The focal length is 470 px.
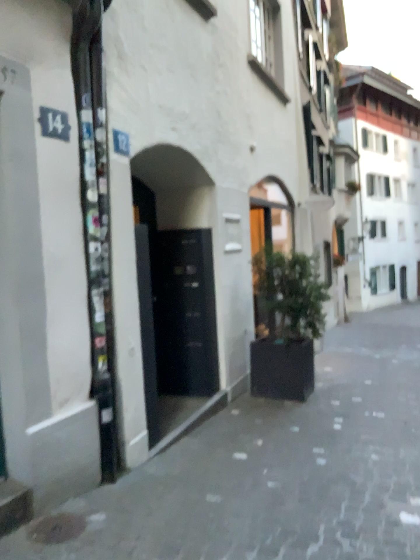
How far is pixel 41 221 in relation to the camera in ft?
8.37

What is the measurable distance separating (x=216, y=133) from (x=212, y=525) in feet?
11.8

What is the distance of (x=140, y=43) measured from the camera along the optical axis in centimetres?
346

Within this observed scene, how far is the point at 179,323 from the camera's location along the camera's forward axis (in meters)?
4.72

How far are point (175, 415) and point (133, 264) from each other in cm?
164

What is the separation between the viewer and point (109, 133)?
3102mm

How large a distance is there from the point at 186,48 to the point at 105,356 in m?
2.84

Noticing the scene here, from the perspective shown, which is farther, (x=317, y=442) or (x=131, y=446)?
(x=317, y=442)

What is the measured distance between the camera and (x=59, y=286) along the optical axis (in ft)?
8.85

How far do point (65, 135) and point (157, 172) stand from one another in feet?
5.90

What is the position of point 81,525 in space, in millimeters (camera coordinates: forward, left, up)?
(2422, 656, -1286)

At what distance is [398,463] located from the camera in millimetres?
3365

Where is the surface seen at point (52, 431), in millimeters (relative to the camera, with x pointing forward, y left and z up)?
(2586, 856, -858)

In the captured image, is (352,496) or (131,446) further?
(131,446)

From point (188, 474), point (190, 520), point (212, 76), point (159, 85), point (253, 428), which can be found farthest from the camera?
point (212, 76)

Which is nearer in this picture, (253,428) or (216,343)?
(253,428)

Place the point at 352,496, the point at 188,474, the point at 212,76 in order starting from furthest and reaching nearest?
1. the point at 212,76
2. the point at 188,474
3. the point at 352,496

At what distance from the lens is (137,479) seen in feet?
10.00

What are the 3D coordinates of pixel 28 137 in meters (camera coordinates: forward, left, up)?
(2.46, 0.94, 0.71)

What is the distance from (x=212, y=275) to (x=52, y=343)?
7.79 feet

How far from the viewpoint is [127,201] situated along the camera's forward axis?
10.5 feet

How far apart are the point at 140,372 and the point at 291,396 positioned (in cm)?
216

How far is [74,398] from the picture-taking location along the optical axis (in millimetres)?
2791
